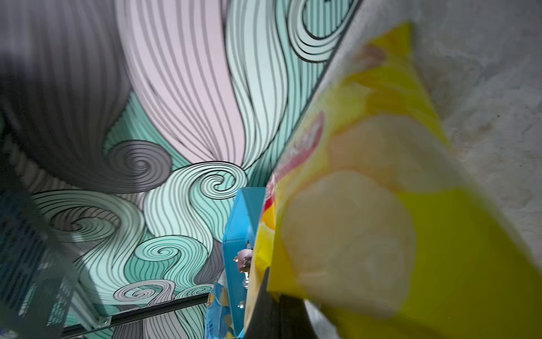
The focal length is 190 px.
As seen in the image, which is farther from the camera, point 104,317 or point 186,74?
point 104,317

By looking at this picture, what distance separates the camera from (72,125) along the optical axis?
0.247 metres

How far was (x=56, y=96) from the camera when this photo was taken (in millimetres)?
221

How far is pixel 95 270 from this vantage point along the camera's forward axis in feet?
1.623

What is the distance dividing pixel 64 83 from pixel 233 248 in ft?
1.232

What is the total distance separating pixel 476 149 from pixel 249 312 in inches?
6.87

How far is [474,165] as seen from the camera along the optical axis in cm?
12.3

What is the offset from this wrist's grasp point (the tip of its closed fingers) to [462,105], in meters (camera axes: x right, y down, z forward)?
(0.127, -0.090, 0.035)

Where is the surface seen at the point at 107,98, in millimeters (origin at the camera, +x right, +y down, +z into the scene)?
(-211, -80, 237)

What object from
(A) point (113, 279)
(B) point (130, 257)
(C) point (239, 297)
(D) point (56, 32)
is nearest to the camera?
(D) point (56, 32)

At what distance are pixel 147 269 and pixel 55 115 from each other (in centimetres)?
50.3

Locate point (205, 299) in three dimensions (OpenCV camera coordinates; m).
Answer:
(-0.324, 0.561, 0.867)

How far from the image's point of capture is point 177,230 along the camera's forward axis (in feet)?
1.587

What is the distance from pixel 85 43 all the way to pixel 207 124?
0.150 meters

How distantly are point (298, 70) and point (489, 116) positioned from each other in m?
0.218

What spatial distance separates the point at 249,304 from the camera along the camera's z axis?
12.2 centimetres

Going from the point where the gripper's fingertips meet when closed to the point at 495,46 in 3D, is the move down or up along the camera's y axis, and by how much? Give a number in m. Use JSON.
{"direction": "up", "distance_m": 0.121}

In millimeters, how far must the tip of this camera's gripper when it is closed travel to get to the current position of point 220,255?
617

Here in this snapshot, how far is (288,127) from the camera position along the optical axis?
1.137 feet

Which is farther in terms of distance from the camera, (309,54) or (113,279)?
(113,279)

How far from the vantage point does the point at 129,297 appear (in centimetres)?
66.5

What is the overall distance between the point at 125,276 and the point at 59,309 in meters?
0.228

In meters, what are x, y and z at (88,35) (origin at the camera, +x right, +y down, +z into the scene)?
(-0.194, -0.127, 0.196)

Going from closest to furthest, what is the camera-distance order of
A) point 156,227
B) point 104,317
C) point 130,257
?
point 156,227
point 130,257
point 104,317

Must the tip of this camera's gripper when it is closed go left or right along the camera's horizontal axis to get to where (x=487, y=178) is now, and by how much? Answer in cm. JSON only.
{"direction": "right", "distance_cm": 13.1}

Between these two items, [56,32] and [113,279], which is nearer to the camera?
[56,32]

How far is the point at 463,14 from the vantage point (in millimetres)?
131
